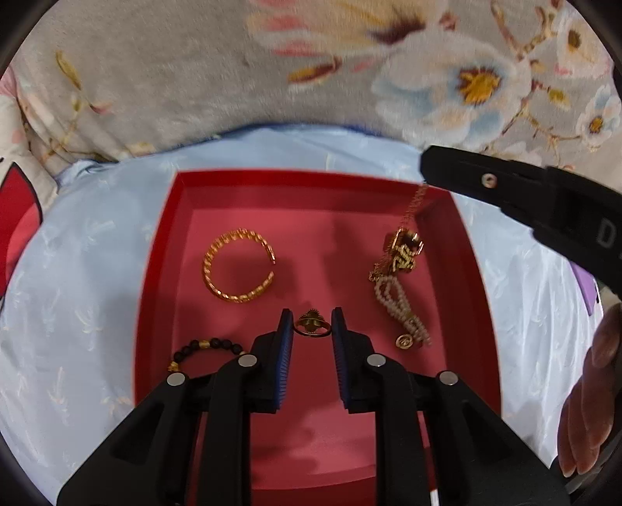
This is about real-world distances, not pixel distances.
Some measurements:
[request] distance the spot at (384,148) and the spot at (299,108)
[reply] 0.11 metres.
[request] Taking 0.07 metres as the threshold, is the spot at (174,267) beyond it from the camera?
[reply] Yes.
[request] Guess how far the spot at (335,119) is from the lens.
[reply] 0.26 metres.
[request] Is the spot at (299,108) or the spot at (357,68) the nearer one?
[reply] The spot at (357,68).
[request] Tell me which of the spot at (384,148) and the spot at (157,271) sits nearer to the lens.
[reply] The spot at (157,271).
